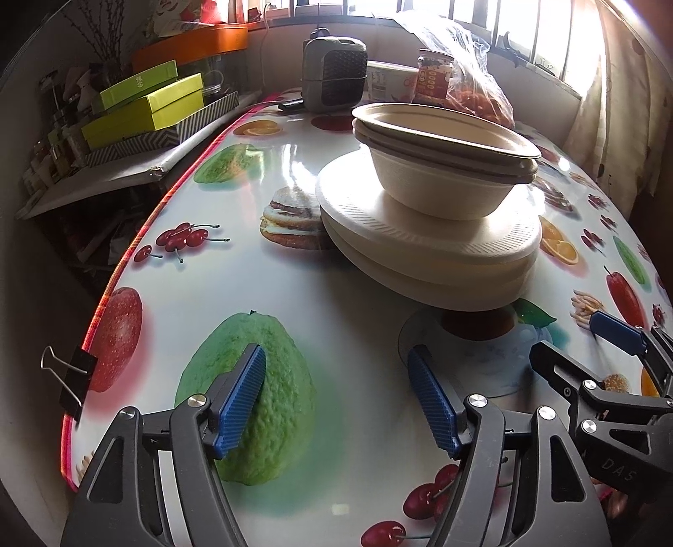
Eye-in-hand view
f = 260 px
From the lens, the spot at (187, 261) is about 16 cm away.
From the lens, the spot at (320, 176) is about 19 cm away.
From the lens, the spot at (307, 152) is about 26 cm away.
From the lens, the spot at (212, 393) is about 8 cm away.
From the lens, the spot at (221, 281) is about 15 cm away.
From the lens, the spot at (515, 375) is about 11 cm away.
